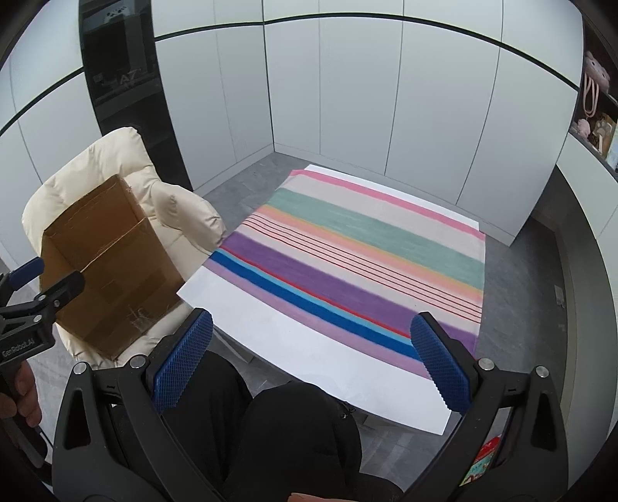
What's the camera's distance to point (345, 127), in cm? approx. 129.2 centimeters
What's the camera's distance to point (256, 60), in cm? approx. 118.0 centimeters
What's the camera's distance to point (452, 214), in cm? approx. 56.0 centimeters
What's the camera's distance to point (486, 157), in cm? approx. 88.4 centimeters
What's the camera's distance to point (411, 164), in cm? approx. 119.9 centimeters
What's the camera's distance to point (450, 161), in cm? approx. 103.8 centimeters
